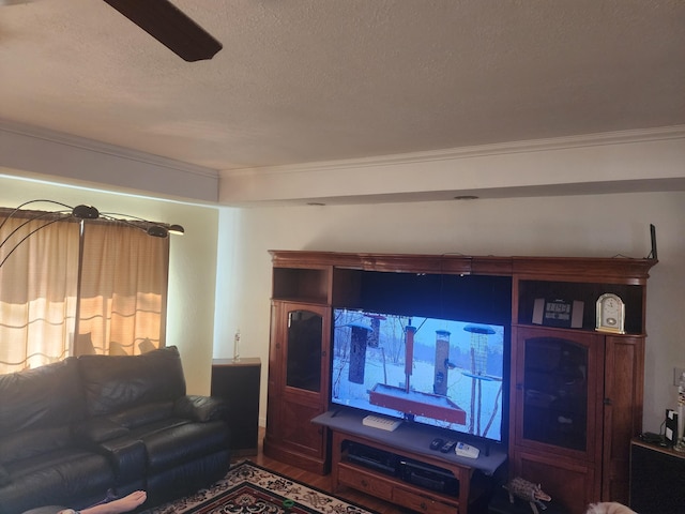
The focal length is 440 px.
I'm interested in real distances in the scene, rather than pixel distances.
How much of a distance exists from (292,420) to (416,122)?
109 inches

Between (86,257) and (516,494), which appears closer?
(516,494)

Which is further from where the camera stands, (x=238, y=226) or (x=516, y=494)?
(x=238, y=226)

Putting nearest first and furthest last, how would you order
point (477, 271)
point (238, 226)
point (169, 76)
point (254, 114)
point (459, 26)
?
1. point (459, 26)
2. point (169, 76)
3. point (254, 114)
4. point (477, 271)
5. point (238, 226)

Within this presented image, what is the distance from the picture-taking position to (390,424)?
11.0 ft

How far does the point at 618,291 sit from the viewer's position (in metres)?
2.92

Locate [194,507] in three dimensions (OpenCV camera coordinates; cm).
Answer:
(-107, 180, 314)

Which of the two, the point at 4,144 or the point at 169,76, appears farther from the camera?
the point at 4,144

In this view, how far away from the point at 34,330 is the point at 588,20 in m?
4.04

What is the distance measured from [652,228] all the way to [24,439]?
4229mm

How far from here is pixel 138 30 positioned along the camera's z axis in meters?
1.55

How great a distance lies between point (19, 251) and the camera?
332 centimetres

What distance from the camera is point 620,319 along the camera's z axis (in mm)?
2691

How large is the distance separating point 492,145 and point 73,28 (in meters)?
2.32

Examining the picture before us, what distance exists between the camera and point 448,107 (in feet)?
7.22

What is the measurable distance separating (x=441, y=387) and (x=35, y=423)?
2.81 metres

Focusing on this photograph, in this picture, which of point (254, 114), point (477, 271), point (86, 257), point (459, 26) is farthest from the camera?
point (86, 257)

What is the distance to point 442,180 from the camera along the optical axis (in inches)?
121

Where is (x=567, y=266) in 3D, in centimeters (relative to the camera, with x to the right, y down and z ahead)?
(142, 6, 276)

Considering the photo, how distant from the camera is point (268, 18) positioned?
4.72 ft

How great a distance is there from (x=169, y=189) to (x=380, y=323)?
2156 mm

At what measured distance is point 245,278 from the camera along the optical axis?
15.6 ft

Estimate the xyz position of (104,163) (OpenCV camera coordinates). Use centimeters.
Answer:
(-181, -71, 332)
